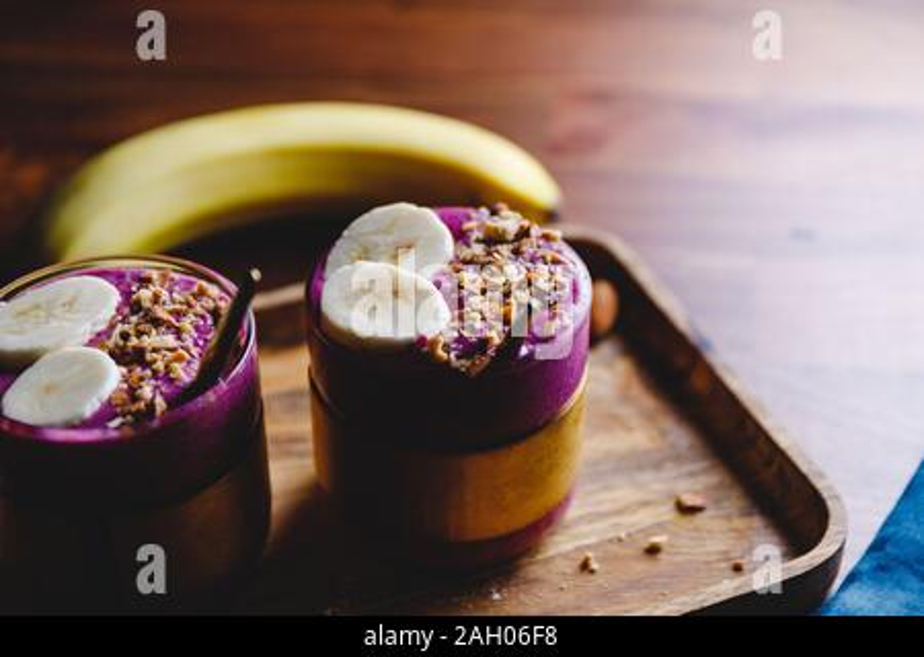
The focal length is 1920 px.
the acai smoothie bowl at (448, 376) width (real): 77 mm
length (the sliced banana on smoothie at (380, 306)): 35 mm
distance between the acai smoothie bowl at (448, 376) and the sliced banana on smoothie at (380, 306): 28 mm
